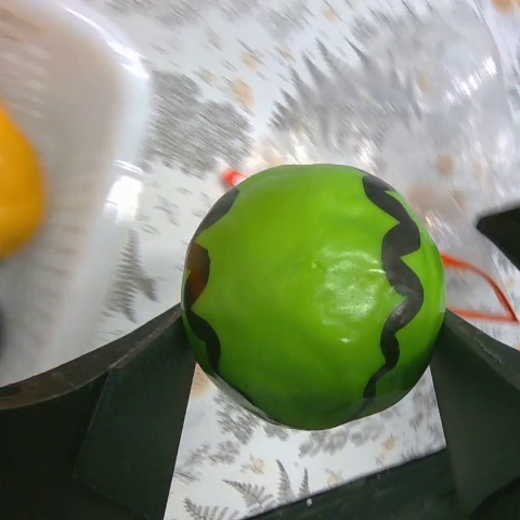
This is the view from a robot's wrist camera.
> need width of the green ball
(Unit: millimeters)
Just about 73mm.
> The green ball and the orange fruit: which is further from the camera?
Looks like the orange fruit.
